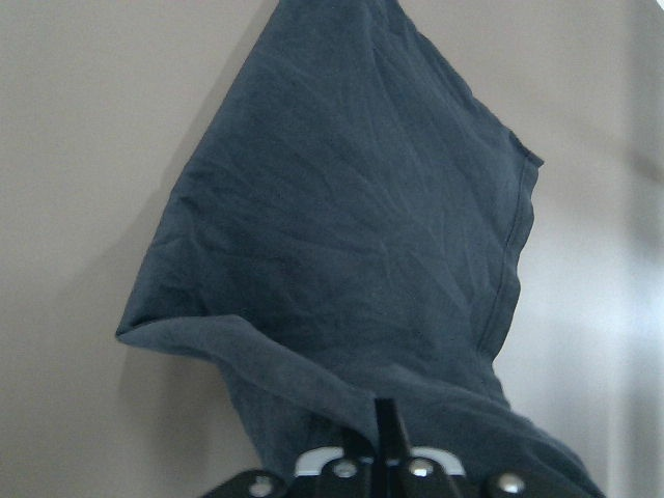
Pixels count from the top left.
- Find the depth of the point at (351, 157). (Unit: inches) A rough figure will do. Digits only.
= 16
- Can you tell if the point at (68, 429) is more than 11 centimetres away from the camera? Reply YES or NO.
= YES.
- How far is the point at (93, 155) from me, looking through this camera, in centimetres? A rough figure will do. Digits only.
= 25
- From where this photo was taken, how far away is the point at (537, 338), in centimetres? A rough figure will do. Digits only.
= 48
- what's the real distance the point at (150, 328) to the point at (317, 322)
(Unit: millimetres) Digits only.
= 129
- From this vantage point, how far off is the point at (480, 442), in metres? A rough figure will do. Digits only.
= 0.20
